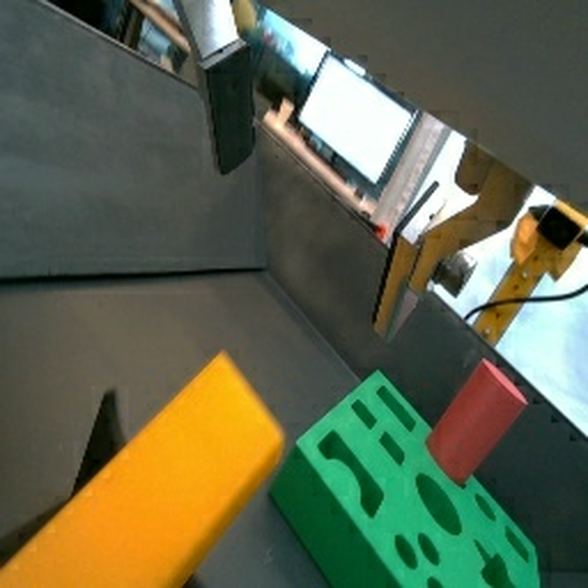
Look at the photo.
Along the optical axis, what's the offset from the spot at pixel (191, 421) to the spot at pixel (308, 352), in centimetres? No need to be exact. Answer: 35 centimeters.
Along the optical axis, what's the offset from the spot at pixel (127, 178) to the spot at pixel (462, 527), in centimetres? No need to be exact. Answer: -6 centimeters.
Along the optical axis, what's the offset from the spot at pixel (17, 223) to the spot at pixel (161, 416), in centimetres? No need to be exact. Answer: -14 centimeters.
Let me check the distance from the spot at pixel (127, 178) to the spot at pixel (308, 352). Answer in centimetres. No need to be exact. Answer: 30 centimeters.
